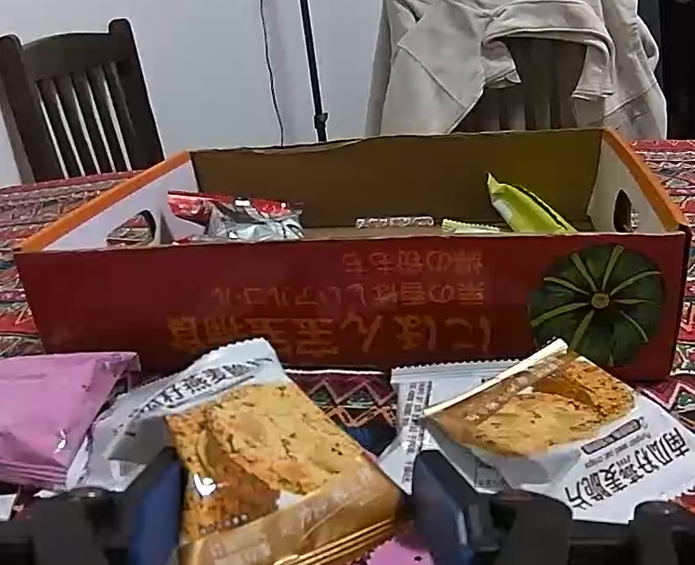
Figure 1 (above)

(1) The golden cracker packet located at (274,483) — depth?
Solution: About 12.3 centimeters.
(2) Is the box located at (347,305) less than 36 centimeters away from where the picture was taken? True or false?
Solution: True.
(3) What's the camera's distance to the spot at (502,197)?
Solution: About 43.4 centimeters.
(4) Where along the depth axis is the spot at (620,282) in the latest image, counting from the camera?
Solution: About 25.6 centimeters.
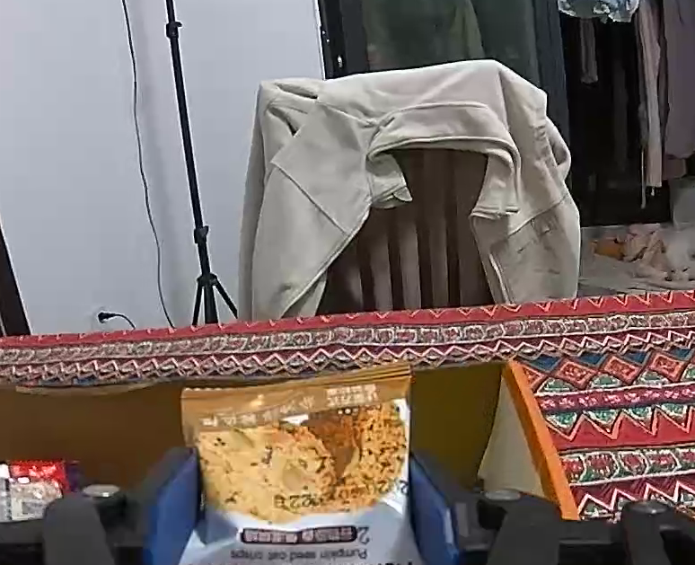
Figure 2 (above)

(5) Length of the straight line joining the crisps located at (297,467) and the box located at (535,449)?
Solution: About 14.1 centimeters.
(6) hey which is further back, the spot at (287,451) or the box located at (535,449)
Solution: The box located at (535,449).
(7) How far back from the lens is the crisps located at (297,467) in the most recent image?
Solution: About 12.8 centimeters.
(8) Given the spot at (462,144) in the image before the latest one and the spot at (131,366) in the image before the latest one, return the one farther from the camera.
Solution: The spot at (462,144) in the image before the latest one.
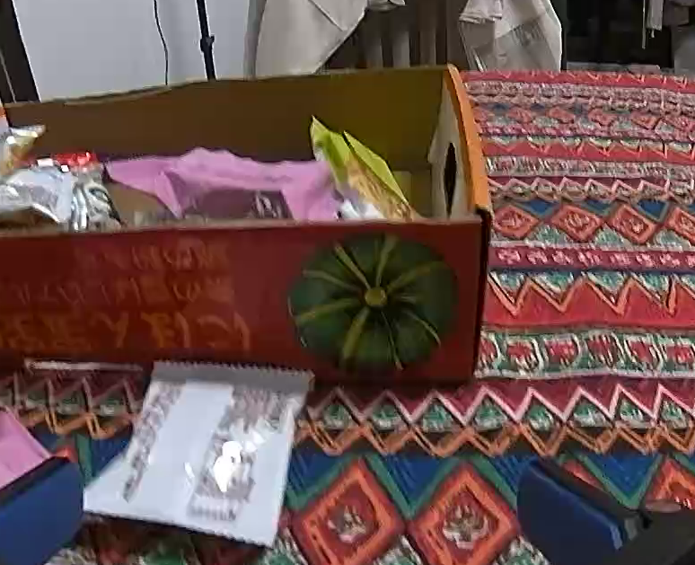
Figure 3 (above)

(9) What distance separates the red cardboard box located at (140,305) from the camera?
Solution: About 24.0 centimeters.
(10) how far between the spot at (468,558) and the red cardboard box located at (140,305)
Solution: About 14.6 centimeters.
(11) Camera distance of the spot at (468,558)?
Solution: About 18.0 centimeters.
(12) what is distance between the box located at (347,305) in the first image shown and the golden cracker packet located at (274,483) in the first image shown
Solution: About 16.7 centimeters.
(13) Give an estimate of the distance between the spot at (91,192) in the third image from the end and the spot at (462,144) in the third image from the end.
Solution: About 48.6 centimeters.
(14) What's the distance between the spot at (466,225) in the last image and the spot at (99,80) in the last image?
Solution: About 149.6 centimeters.
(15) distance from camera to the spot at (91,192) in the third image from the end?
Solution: About 75.8 centimeters.
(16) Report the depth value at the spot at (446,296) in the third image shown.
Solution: About 22.6 centimeters.
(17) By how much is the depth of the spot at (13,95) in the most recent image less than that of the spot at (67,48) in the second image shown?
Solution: 26.8 centimeters.
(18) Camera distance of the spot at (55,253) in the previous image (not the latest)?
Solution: About 133.6 centimeters.
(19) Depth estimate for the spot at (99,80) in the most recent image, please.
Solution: About 148.4 centimeters.
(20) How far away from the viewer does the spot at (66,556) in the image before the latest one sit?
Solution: About 7.3 centimeters.
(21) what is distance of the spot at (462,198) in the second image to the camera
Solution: About 109.8 centimeters.
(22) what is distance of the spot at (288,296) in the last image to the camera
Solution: About 23.2 centimeters.
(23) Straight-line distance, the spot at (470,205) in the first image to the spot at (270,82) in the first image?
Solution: About 152.8 centimeters.
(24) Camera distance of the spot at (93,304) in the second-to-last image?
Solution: About 147.6 centimeters.
